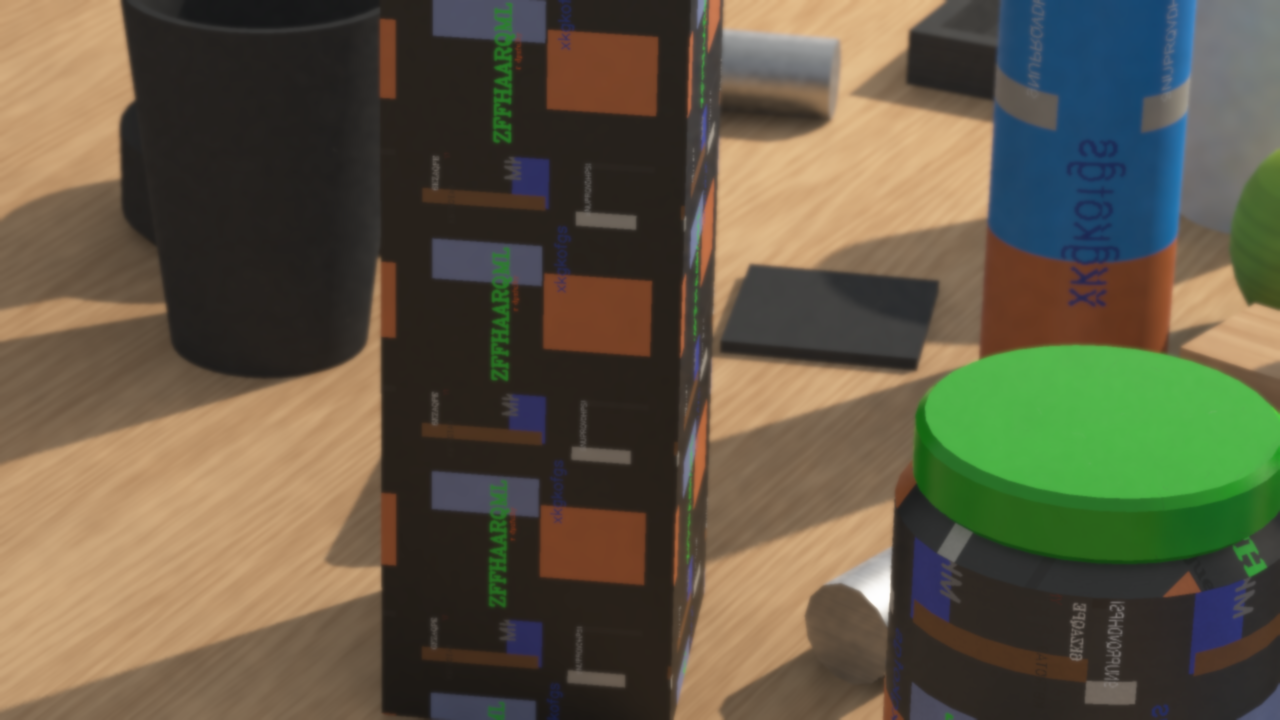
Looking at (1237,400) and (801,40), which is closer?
(1237,400)

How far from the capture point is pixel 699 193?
1.014 meters

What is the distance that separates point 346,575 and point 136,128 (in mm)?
237

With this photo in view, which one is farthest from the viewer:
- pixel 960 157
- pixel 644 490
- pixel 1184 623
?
pixel 960 157

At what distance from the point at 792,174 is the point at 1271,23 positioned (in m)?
0.165

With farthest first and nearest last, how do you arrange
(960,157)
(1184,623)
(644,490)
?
(960,157)
(644,490)
(1184,623)

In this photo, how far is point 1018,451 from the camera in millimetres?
889

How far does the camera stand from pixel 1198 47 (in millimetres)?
1309

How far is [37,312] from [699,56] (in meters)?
0.334

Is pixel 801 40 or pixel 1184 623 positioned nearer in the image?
pixel 1184 623

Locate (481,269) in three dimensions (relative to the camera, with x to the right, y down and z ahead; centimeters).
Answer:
(-3.7, -2.1, 99.4)

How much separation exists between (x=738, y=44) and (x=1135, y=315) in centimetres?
24.9

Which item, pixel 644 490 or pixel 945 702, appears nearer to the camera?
pixel 945 702

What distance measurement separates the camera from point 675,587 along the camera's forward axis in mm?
1026

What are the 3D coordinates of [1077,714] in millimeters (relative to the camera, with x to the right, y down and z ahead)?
(90, 73, 886)

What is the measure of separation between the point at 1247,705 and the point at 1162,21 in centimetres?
30.8

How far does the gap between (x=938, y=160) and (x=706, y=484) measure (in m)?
0.317

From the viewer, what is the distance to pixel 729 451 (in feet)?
3.886

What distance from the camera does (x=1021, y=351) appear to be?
93.5cm

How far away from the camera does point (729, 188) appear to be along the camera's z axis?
4.451 feet

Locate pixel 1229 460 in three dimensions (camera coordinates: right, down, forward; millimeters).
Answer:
(121, 21, 888)

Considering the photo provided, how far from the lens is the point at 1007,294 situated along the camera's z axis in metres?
1.201

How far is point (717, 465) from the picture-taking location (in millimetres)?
1176
